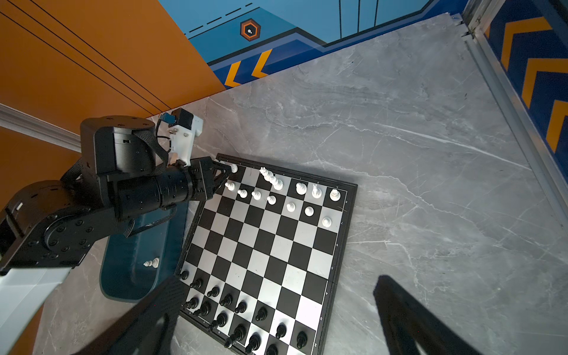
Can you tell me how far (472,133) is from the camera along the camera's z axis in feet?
1.111

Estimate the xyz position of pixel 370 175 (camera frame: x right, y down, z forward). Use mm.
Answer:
(174, 7, 371)

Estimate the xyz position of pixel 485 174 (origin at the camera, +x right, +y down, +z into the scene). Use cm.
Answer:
(33.2, 0.5, 31.7)

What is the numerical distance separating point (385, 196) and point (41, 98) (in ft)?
2.977

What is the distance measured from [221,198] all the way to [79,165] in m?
0.235

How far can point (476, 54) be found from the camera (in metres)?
0.375

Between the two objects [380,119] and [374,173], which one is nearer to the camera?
[374,173]

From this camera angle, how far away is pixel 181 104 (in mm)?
618

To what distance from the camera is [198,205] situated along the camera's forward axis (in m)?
0.449

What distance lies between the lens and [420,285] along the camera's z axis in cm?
30.3

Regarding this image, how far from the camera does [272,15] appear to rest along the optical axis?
0.409 metres

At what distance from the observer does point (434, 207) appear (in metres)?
0.325

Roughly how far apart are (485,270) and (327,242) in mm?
221

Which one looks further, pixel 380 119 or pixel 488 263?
pixel 380 119

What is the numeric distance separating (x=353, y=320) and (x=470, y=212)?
0.796ft

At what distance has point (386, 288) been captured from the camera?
0.280 ft

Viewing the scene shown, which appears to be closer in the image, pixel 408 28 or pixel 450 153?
pixel 450 153

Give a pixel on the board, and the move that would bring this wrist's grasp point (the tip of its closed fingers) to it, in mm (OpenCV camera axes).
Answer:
(270, 245), offset (-12, 79, 278)
